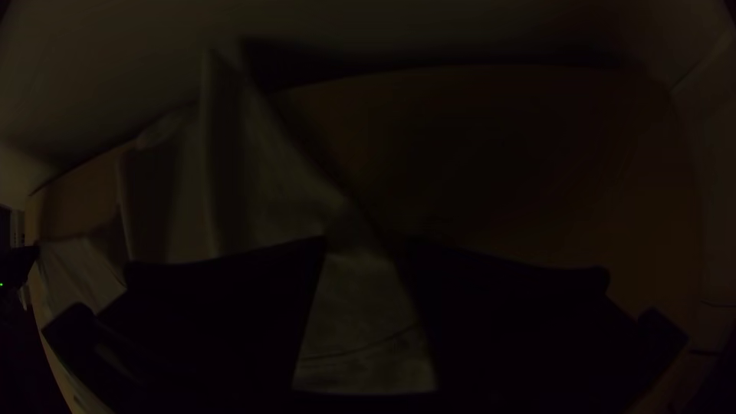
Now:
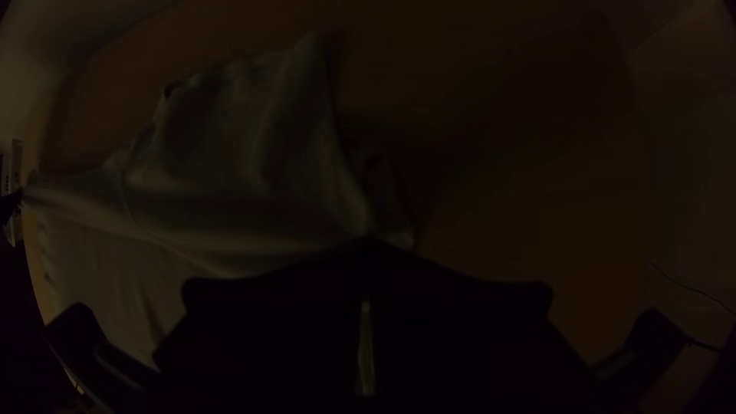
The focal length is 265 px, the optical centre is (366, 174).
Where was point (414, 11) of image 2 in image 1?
[498, 175]
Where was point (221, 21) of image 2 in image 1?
[194, 185]
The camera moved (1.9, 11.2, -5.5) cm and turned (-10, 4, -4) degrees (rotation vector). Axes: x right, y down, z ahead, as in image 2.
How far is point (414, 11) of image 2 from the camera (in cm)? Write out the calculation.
In image 1: (498, 175)
Lens distortion: too large to triangulate
Depth by eye ≈ 17.6 cm
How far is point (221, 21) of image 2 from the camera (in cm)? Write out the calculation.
In image 1: (194, 185)
Lens distortion: too large to triangulate
Depth by eye ≈ 17.7 cm
